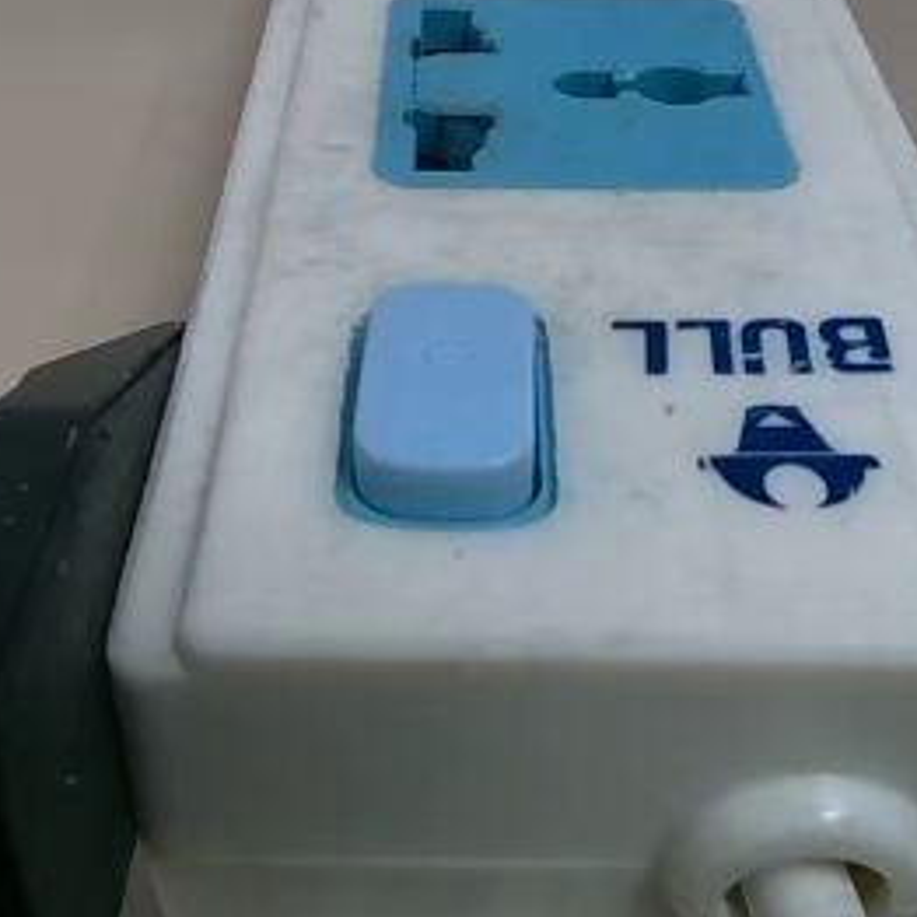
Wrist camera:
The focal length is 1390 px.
The blue switch — how wide is it in reality?
1.1 centimetres.
What's the z-distance of the blue switch from the camera?
7.9 centimetres.
Could you estimate how far the power strip located at (x=614, y=565) is from the camera?
7.6 centimetres.
